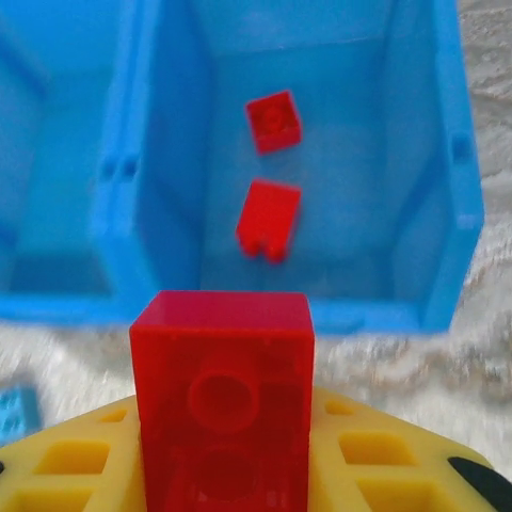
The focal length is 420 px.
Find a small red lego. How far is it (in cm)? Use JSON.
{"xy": [273, 116], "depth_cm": 28.6}
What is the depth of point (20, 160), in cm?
33.2
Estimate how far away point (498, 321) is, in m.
0.243
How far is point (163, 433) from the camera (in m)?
0.070
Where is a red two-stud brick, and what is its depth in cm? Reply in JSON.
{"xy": [223, 357], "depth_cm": 6.4}
